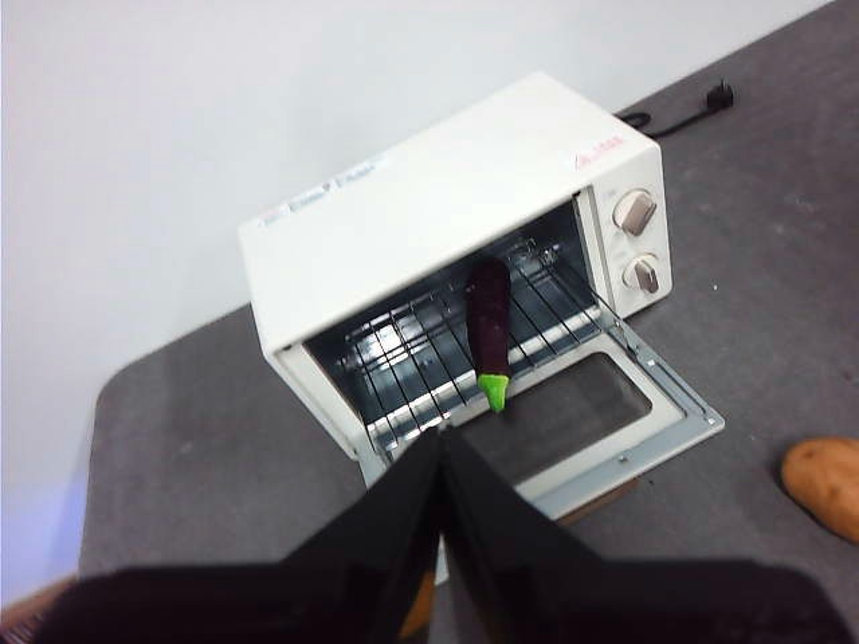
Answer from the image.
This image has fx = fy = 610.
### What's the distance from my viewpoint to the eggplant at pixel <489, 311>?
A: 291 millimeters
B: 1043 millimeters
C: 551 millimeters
C

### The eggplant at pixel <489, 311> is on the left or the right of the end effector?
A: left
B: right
B

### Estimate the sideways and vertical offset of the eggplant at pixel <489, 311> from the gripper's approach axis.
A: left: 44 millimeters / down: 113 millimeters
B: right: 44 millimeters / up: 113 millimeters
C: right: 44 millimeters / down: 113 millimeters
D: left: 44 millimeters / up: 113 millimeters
C

